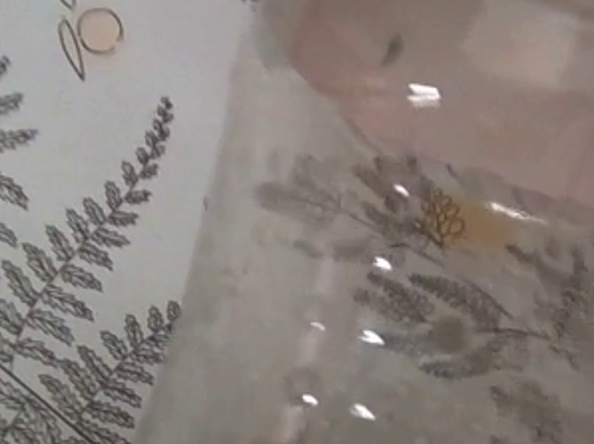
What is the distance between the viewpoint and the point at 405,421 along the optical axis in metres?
0.106

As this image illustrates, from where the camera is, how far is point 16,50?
0.421ft

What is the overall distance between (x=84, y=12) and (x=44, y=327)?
50 mm

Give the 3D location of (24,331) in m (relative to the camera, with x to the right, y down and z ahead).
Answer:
(-0.041, 0.017, 0.119)

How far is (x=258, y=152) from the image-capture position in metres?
0.119

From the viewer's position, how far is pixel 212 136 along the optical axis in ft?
0.409

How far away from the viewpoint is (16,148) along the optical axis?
12.5cm

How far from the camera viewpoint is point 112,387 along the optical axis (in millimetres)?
117

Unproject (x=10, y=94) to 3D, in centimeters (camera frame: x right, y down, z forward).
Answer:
(-4.5, -2.0, 12.7)

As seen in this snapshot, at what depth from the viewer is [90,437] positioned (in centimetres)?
11.5

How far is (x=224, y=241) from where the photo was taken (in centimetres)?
11.9

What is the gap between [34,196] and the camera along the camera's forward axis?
0.405 ft

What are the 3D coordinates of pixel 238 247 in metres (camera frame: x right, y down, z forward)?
(-0.009, 0.004, 0.117)
